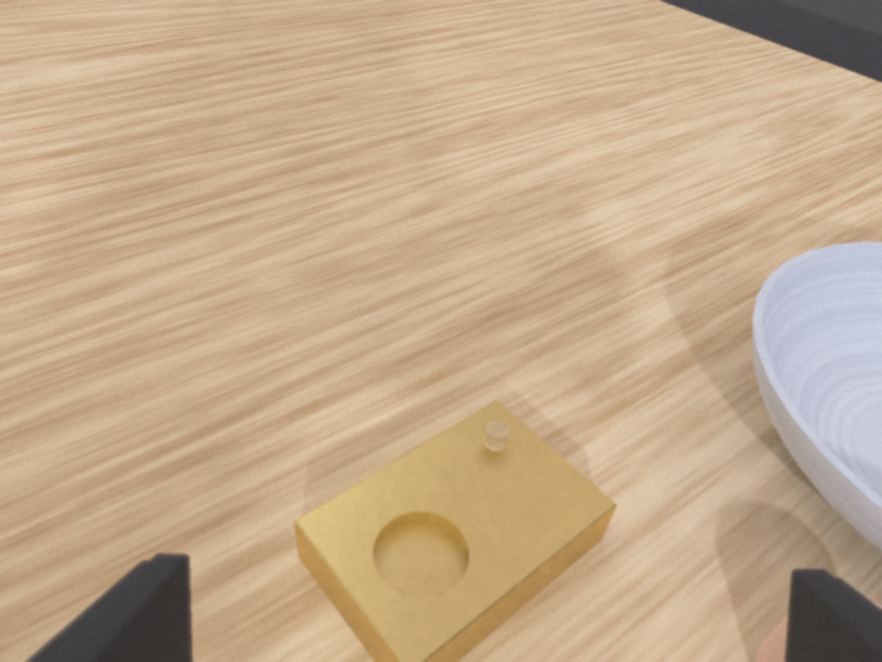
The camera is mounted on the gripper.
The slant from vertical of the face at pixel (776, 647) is 0 degrees.
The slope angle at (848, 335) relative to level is 38 degrees.
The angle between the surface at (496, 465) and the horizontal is 0 degrees.
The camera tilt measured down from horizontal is 41 degrees.
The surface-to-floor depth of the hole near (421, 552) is 0.2in.
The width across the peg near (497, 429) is 0.3in.
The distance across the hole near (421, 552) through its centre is 1.0in.
